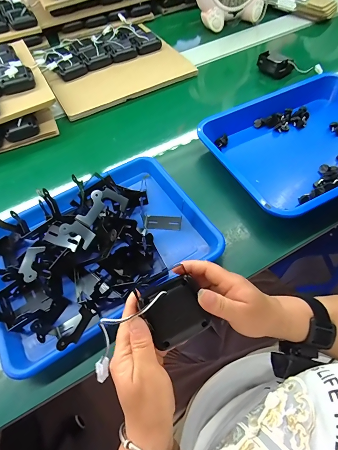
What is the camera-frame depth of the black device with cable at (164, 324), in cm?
28.4
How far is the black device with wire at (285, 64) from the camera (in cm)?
65.4
